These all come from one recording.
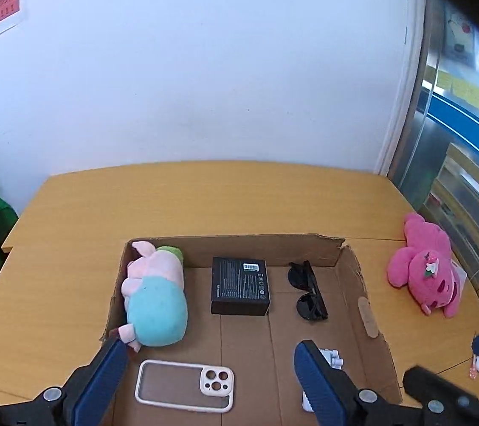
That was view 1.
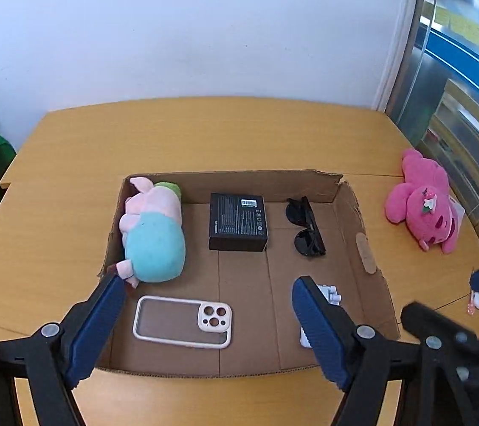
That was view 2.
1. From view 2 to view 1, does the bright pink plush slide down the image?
yes
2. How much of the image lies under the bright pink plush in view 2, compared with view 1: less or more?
more
